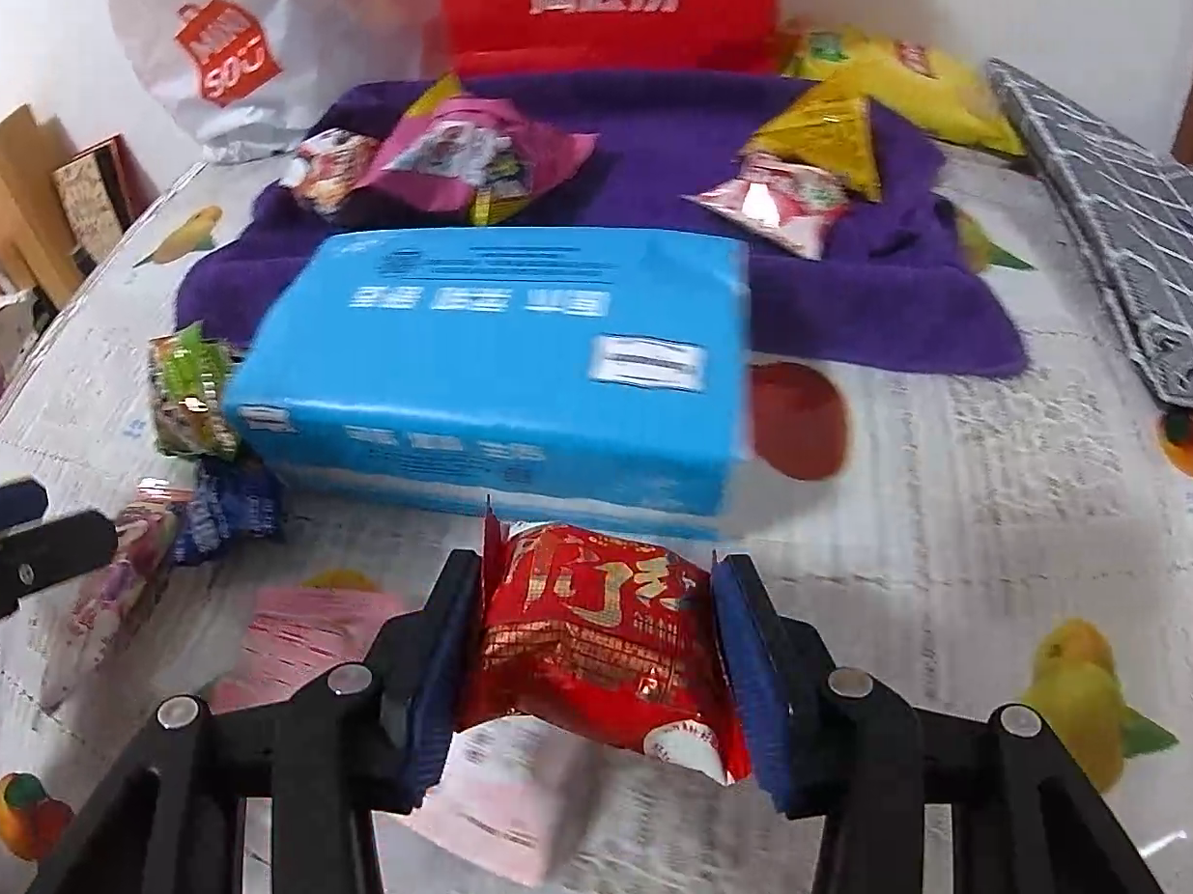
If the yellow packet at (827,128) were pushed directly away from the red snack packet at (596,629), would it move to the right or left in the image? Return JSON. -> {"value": "right"}
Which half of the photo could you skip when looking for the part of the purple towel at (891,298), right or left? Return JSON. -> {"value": "left"}
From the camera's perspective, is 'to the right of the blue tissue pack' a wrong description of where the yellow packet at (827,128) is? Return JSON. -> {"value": "no"}
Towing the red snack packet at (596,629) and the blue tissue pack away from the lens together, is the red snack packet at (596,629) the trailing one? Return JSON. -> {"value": "yes"}
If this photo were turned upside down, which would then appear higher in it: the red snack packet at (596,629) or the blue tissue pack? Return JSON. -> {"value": "the red snack packet"}
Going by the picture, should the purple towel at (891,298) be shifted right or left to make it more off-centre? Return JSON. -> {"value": "right"}
